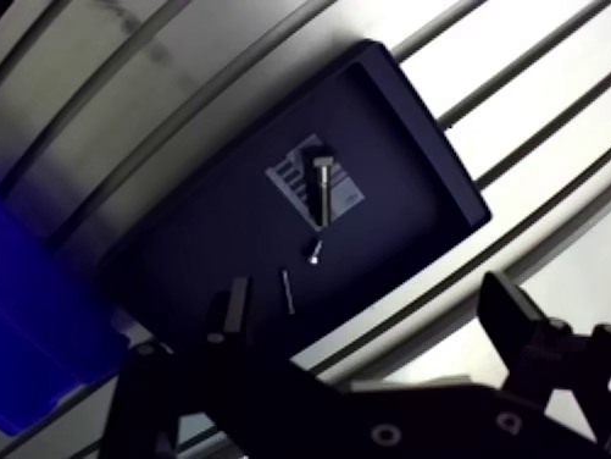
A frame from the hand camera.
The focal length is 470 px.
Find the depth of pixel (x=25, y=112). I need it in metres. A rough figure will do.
approximately 0.24 m
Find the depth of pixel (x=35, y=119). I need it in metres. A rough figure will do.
approximately 0.24 m
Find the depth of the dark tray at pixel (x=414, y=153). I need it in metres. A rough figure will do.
approximately 0.27 m
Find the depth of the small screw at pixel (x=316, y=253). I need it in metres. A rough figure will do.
approximately 0.29 m
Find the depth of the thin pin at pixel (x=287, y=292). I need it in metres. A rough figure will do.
approximately 0.30 m
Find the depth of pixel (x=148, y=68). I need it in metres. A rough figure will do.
approximately 0.24 m
